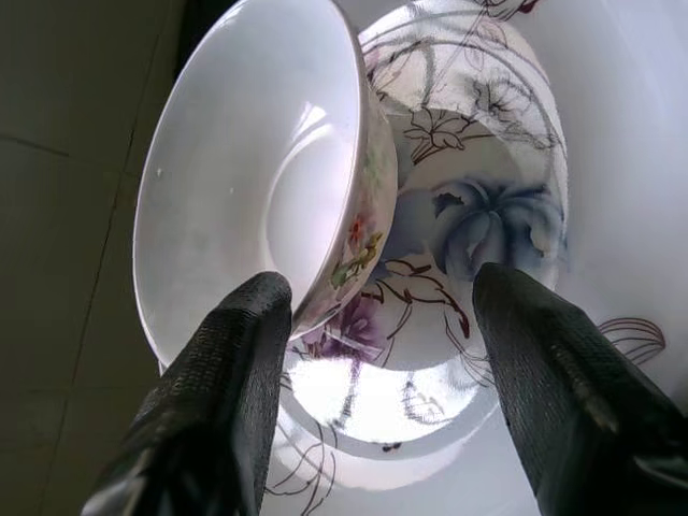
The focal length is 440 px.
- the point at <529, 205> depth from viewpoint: 12.4 cm
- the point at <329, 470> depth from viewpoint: 15.5 cm
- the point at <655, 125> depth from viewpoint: 10.0 cm
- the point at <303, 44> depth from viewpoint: 14.9 cm
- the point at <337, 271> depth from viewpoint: 10.7 cm
